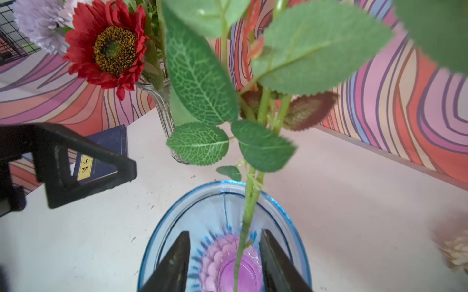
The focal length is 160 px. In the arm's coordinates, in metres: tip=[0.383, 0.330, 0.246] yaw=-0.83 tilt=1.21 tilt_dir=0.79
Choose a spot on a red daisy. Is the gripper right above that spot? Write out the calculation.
Red daisy: pixel (106, 40)
Going straight down, the gripper lands at: (240, 280)
Offset right in the picture ≈ -0.123 m
Offset up in the picture ≈ 0.181 m
Picture right, in the arm's axes = (cos(yaw), sin(yaw)) = (cos(-0.83), sin(-0.83)) = (0.675, -0.738)
Picture up, in the arm's axes = (-sin(yaw), cos(yaw)) = (0.738, 0.675)
Move = offset right · picture right + offset up · picture up = -0.123 · (0.675, -0.738) + 0.181 · (0.738, 0.675) = (0.051, 0.213) m
Target = tip + move = (0.383, 0.330) + (0.051, 0.213) = (0.434, 0.543) m
Distance to move = √(0.051² + 0.213²) = 0.219 m
Lined up (within 0.02 m)? 0.219 ≥ 0.02, so no
